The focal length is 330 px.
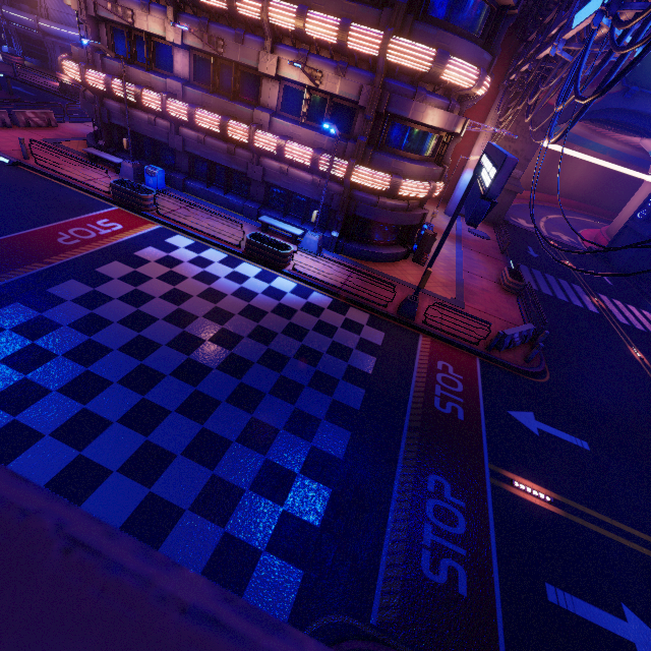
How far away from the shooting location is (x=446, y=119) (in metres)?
14.8

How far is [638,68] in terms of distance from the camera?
996 inches

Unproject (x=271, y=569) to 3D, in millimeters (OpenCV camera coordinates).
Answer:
(-1079, 4830, 6453)

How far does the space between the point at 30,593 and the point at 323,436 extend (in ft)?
30.7

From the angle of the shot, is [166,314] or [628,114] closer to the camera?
[166,314]

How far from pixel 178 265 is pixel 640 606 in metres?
17.6

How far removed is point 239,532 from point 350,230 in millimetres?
15181

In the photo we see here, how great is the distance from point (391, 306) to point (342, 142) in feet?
26.8

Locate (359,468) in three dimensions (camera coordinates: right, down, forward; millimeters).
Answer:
(905, 3794, 8641)

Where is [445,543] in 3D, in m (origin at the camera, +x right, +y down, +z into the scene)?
(2.82, 5.16, 7.69)

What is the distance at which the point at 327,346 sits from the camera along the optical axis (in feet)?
40.0

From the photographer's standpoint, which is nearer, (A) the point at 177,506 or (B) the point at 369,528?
(A) the point at 177,506

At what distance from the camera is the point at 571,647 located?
6715mm

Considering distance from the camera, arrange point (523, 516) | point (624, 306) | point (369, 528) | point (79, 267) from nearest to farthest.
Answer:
point (369, 528) < point (523, 516) < point (79, 267) < point (624, 306)

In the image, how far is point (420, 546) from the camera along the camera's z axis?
7.50 meters

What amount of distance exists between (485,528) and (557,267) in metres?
27.9

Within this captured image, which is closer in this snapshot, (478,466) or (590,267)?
(478,466)

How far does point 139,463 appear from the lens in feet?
24.1

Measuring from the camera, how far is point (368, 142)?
51.0 feet

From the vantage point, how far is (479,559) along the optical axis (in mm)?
7602

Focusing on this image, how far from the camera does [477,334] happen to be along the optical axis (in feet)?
46.9

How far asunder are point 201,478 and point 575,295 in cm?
2728

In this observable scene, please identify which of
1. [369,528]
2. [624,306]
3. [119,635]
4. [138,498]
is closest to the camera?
[119,635]
